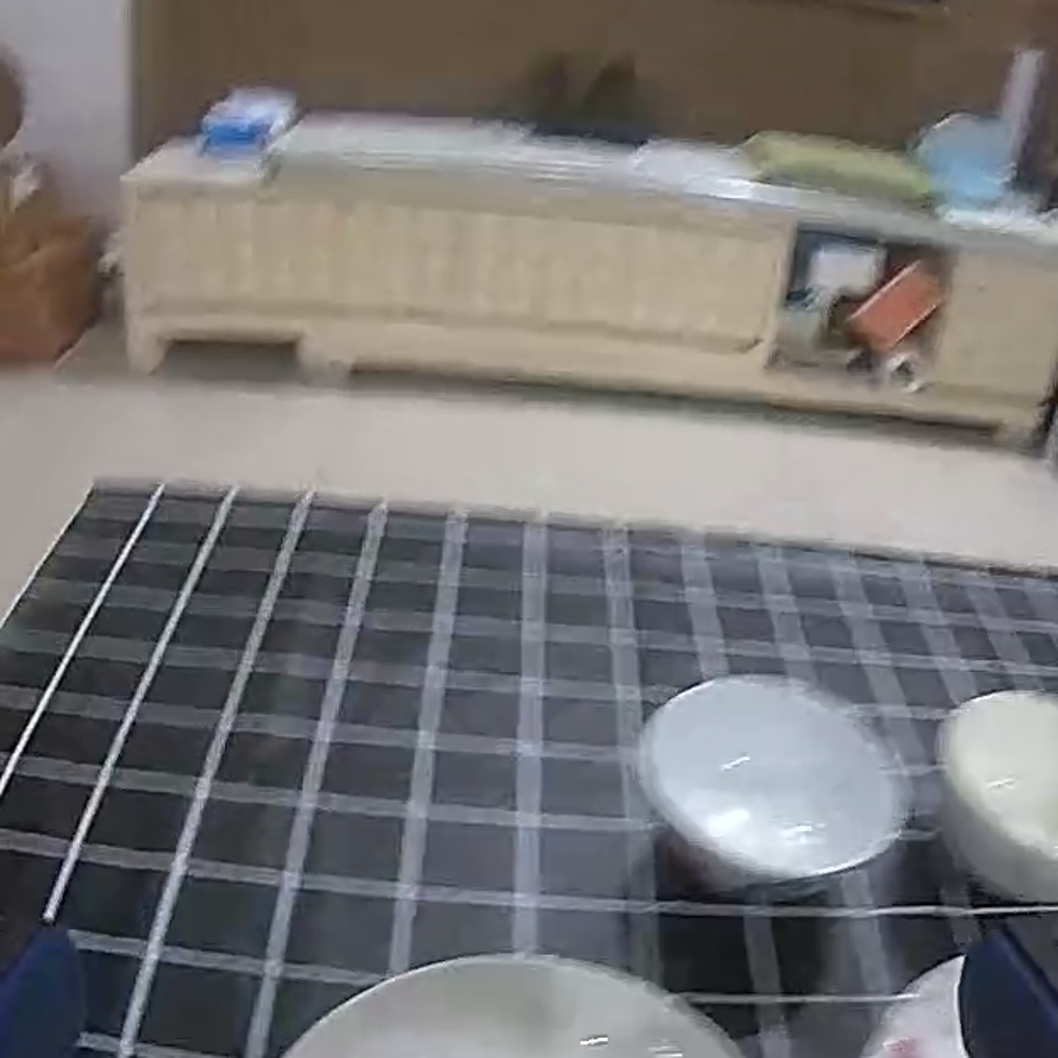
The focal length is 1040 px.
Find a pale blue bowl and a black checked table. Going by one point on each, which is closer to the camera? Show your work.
Pale blue bowl: pixel (772, 786), depth ≈ 47.0 cm
Black checked table: pixel (332, 701), depth ≈ 52.3 cm
Depths: 47.0 < 52.3
Answer: pale blue bowl
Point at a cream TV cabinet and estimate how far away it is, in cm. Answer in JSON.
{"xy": [603, 278], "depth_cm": 169.1}
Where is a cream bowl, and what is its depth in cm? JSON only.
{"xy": [1043, 794], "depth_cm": 47.3}
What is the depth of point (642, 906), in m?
0.43
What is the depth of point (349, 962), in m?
0.40
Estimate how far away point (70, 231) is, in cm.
185.7
